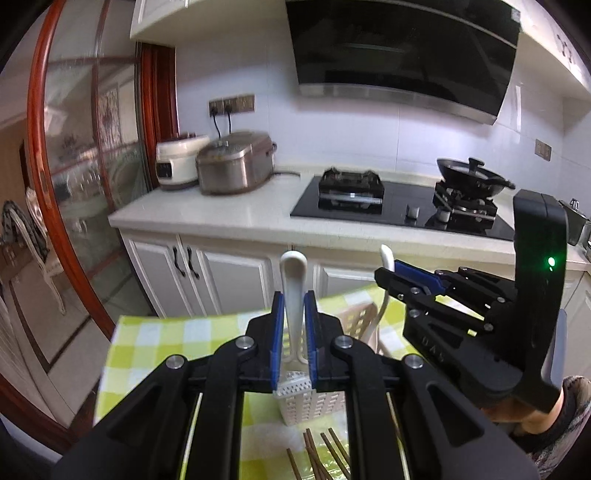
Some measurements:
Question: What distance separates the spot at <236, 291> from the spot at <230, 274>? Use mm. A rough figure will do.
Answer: 74 mm or so.

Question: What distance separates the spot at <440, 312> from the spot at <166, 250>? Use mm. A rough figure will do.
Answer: 825 mm or so.

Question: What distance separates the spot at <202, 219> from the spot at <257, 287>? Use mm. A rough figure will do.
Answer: 270 mm or so.

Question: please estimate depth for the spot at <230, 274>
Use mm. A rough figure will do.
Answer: It's about 706 mm away.

